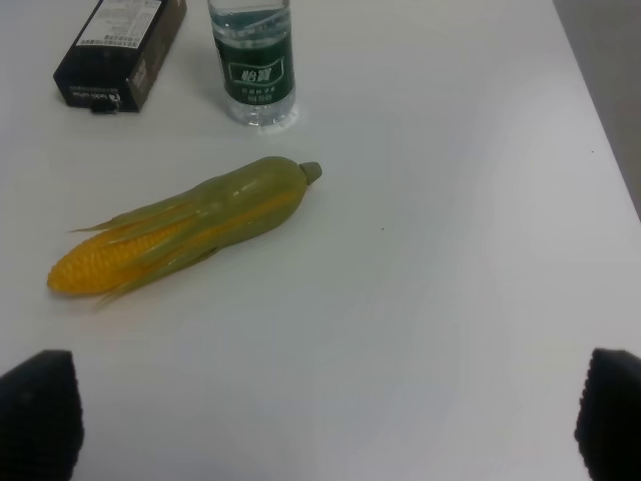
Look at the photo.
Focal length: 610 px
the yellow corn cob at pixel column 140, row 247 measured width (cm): 5
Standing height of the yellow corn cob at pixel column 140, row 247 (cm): 4
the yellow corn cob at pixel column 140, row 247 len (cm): 20
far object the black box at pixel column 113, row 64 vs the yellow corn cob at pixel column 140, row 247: black box
